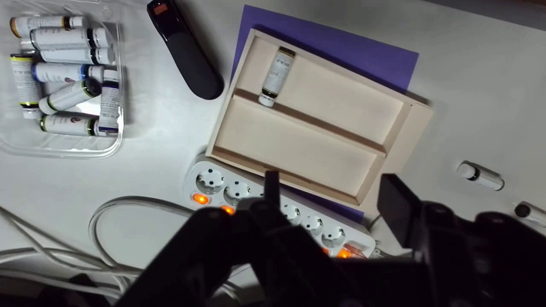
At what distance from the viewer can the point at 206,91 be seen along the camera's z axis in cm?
38.4

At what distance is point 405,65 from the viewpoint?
1.507 ft

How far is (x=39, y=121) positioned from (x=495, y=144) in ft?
2.23

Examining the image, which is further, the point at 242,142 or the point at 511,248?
the point at 242,142

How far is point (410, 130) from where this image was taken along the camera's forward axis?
1.525 feet

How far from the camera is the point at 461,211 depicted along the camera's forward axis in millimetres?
560

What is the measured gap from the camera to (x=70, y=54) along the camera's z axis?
37.4 cm

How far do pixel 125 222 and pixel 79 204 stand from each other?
0.230 ft

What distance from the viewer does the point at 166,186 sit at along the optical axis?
471 mm

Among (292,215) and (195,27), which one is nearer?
(195,27)

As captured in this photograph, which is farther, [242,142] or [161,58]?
[242,142]

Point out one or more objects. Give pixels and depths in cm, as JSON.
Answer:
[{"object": "stapler", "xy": [188, 53], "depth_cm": 36.9}]

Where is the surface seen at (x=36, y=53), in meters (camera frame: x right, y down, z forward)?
(-0.291, -0.124, 0.382)

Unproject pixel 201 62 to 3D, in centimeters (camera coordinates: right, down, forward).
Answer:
(-8.8, -11.1, 37.5)

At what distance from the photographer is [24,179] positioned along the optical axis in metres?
0.44

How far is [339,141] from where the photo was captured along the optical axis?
47.3cm

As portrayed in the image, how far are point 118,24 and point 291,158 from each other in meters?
0.29

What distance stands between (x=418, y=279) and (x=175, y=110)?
15.87 inches
